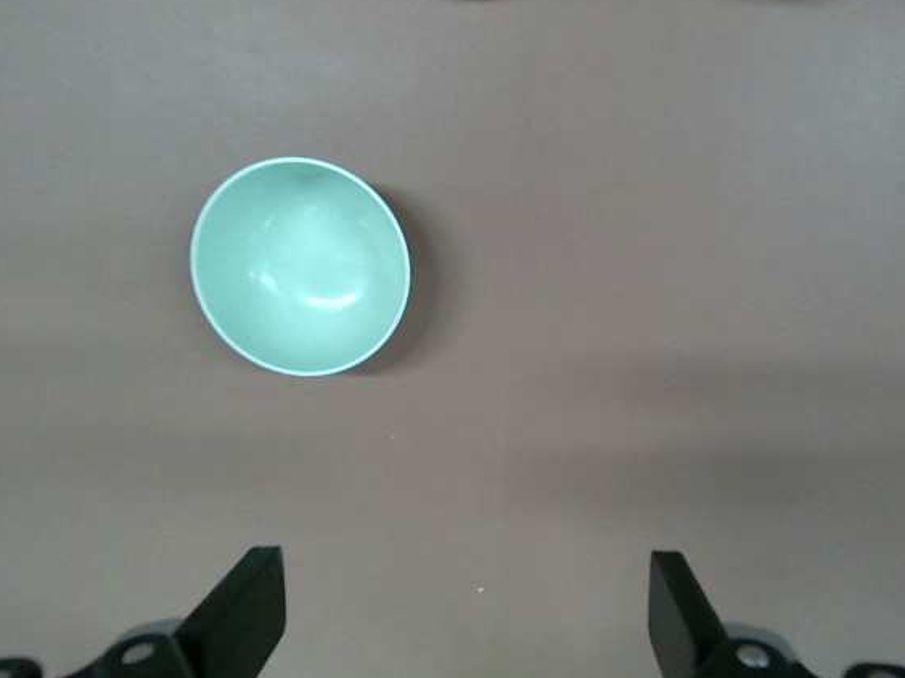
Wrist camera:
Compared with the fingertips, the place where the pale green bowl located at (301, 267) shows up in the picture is higher.
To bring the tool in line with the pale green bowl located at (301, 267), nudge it left.
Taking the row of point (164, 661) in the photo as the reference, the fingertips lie above it.
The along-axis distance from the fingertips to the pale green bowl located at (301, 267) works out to 28 cm.
